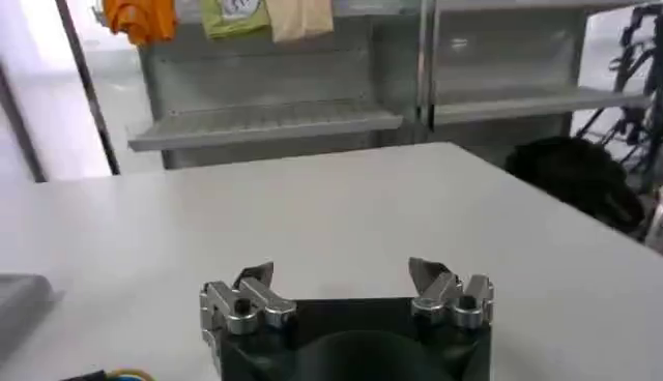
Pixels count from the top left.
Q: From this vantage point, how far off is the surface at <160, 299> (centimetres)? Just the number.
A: 29.0
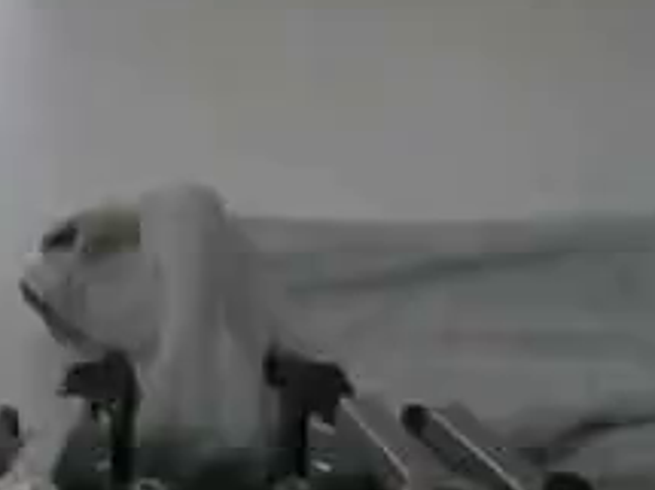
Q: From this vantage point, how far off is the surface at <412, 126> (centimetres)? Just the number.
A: 37.5
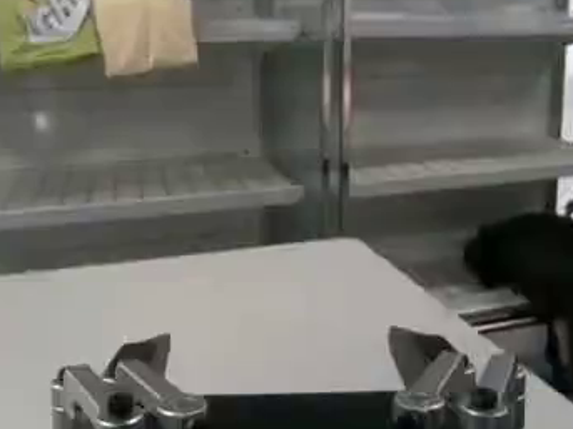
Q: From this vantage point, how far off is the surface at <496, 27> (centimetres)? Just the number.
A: 138.4
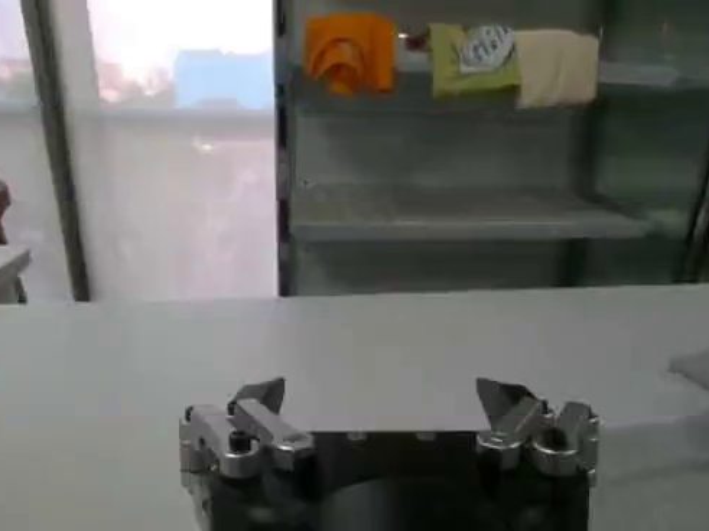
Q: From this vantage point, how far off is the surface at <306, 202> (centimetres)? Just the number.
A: 123.2
